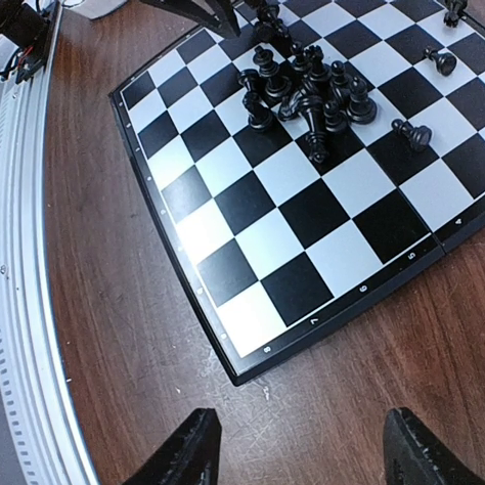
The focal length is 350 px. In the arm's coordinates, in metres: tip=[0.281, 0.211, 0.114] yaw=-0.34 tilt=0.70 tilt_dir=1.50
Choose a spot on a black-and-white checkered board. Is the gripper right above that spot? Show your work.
Black-and-white checkered board: at (284, 250)
Where the gripper would land: (341, 380)
Offset right in the image ≈ -0.028 m
Offset up in the image ≈ 0.076 m
Image right, in the arm's axes = (cos(yaw), sin(yaw)) = (cos(-0.34), sin(-0.34)) = (0.943, -0.333)
Image up, in the arm's axes = (-sin(yaw), cos(yaw)) = (0.333, 0.943)
Move = offset right · image right + offset up · image up = -0.028 · (0.943, -0.333) + 0.076 · (0.333, 0.943) = (-0.001, 0.081) m
Goal = tip + move = (0.281, 0.211) + (-0.001, 0.081) = (0.280, 0.292) m
Distance to move = √((-0.001)² + 0.081²) = 0.081 m
Lined up (within 0.02 m)? 0.081 ≥ 0.02, so no
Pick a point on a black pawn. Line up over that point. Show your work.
Black pawn: at (419, 137)
Where the gripper would land: (341, 380)
Offset right in the image ≈ 0.055 m
Offset up in the image ≈ 0.135 m
Image right, in the arm's axes = (cos(yaw), sin(yaw)) = (cos(-0.34), sin(-0.34)) = (0.943, -0.333)
Image up, in the arm's axes = (-sin(yaw), cos(yaw)) = (0.333, 0.943)
Move = offset right · image right + offset up · image up = 0.055 · (0.943, -0.333) + 0.135 · (0.333, 0.943) = (0.097, 0.109) m
Goal = tip + move = (0.281, 0.211) + (0.097, 0.109) = (0.378, 0.320) m
Distance to move = √(0.097² + 0.109²) = 0.146 m
Already lined up (within 0.02 m)? 0.146 ≥ 0.02, so no
